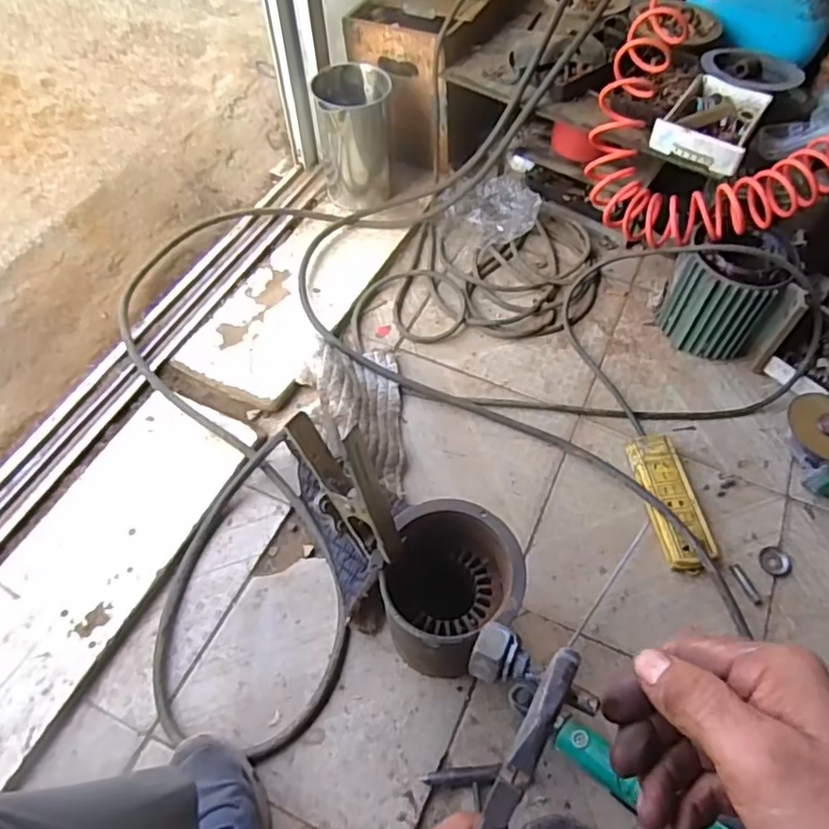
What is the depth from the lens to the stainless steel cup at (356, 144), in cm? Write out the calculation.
Edge pixels: (350, 62), (350, 209)
Physical size across the line of sight ≈ 25.4 cm
Size in pixels = 209 − 62 = 147 px
Focal length ≈ 630 px
Depth = focal length × physical size / size in pixels = 630 × 25.4 / 147 = 108.9 cm
